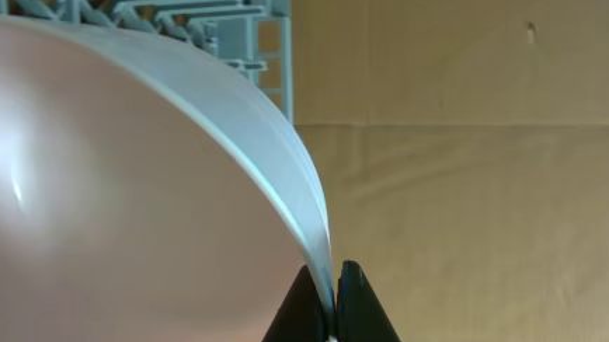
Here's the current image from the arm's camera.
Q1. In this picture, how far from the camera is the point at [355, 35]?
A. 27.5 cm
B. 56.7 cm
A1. B.

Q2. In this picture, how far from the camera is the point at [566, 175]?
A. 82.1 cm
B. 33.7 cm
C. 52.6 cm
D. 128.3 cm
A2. C.

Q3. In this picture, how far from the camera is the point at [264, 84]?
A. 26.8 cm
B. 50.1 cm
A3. B.

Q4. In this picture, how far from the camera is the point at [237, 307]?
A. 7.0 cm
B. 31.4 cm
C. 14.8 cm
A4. C.

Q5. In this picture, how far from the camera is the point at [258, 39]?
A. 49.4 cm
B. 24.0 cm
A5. A.

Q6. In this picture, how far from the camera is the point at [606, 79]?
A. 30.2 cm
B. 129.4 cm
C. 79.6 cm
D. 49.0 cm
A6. D.

